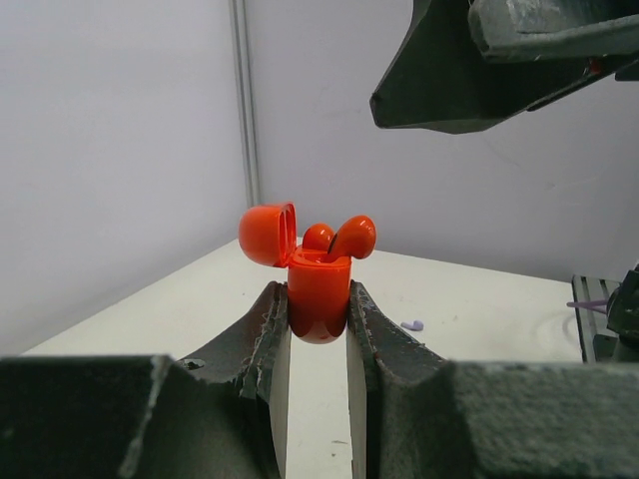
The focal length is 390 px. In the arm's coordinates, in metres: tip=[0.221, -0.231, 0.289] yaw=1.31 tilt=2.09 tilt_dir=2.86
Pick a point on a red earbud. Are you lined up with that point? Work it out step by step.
Red earbud: at (355, 239)
Spot straight below the gripper: (320, 290)
Gap right in the picture ≈ 0.013 m
Gap up in the picture ≈ -0.010 m (measured in the arm's xy plane; from this camera angle, the point appears above the landing spot)
Picture right, in the arm's axes = (cos(yaw), sin(yaw)) = (cos(1.31), sin(1.31)) = (0.258, 0.966)
Picture up, in the arm's axes = (-sin(yaw), cos(yaw)) = (-0.966, 0.258)
Move = gap right * picture right + gap up * picture up = 0.013 * (0.258, 0.966) + (-0.010) * (-0.966, 0.258) = (0.013, 0.010) m
Target = tip + move = (0.221, -0.231) + (0.013, 0.010) = (0.234, -0.221) m
Length of the move = sqrt(0.013^2 + 0.010^2) = 0.016 m
Lined up (within 0.02 m)? 0.016 < 0.02, so yes
